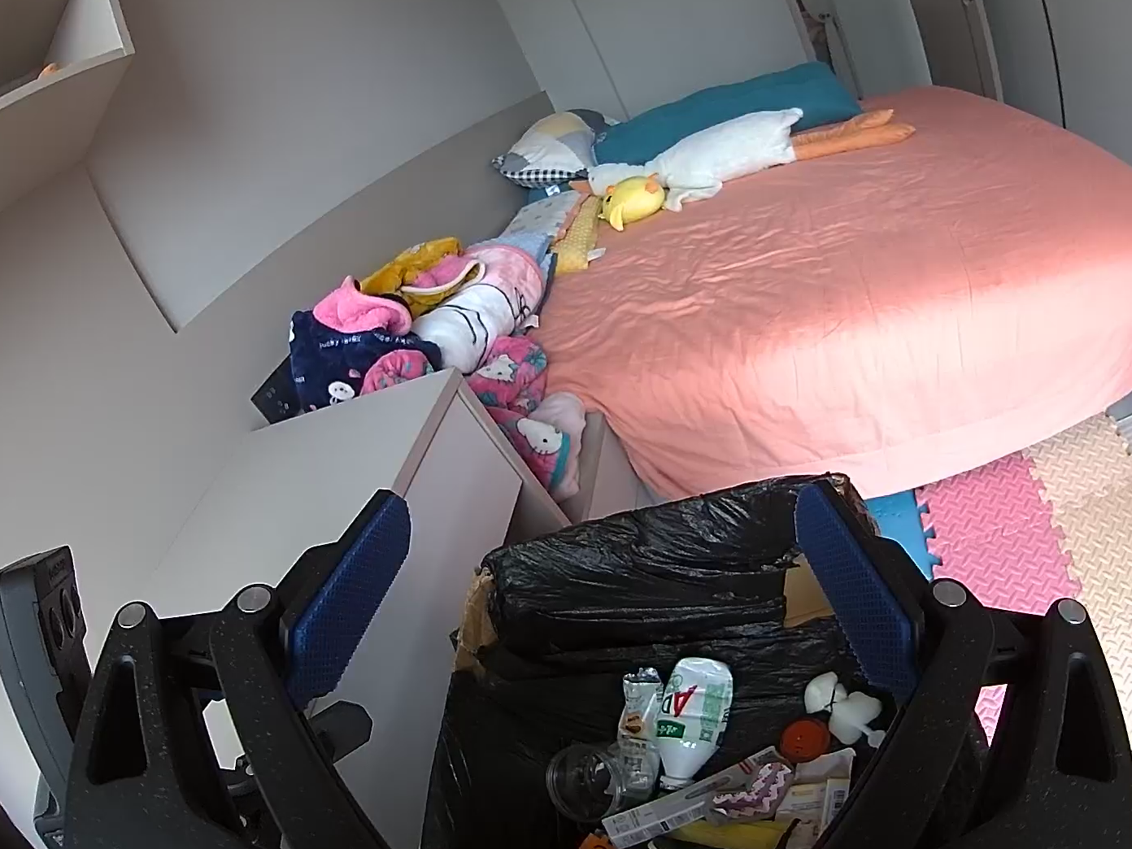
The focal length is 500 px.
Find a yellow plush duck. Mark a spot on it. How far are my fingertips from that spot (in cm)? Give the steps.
Where the fingertips would meet: at (607, 492), depth ≈ 12.9 cm
Yellow plush duck: at (635, 198), depth ≈ 148.9 cm
Forward = object depth - fingertip depth = 148.9 - 12.9 = 136.0 cm
Right of the fingertips ≈ 9.9 cm
Down from the fingertips ≈ -51.9 cm
Total distance = √(forward² + right² + down²) = √(136.0² + 9.9² + (-51.9)²) = 145.9 cm
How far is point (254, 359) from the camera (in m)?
0.751
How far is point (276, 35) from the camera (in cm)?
86.2
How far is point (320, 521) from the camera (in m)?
0.402
